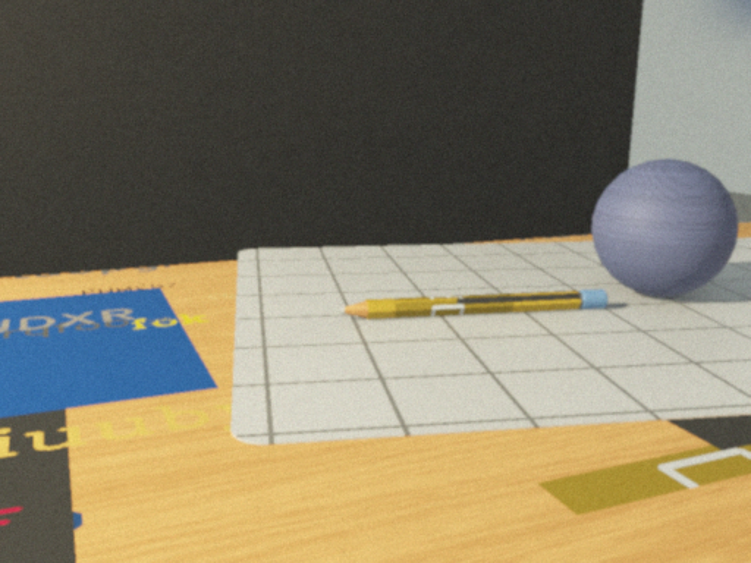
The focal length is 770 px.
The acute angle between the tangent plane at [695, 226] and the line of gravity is 12 deg.
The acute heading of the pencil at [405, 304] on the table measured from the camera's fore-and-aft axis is 79 deg.
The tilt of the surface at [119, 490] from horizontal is 0 deg.
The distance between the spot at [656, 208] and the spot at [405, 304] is 127 millimeters.
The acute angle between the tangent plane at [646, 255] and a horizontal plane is 76 deg.
